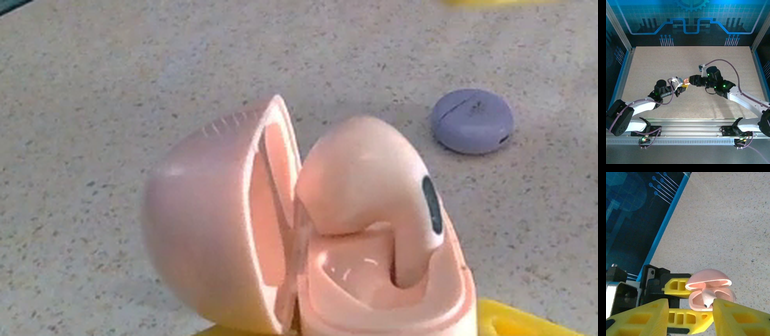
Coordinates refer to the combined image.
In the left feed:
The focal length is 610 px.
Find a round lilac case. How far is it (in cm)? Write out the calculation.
Pixel: (470, 122)
Opposite edges: (430, 121), (512, 121)
Apparent span = 512 - 430 = 82 px
Real span: about 4.9 cm
Depth = focal length * real span / apparent span = 610 * 4.9 / 82 = 36.5 cm
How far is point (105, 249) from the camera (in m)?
0.318
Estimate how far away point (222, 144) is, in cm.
6.8
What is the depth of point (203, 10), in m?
0.529
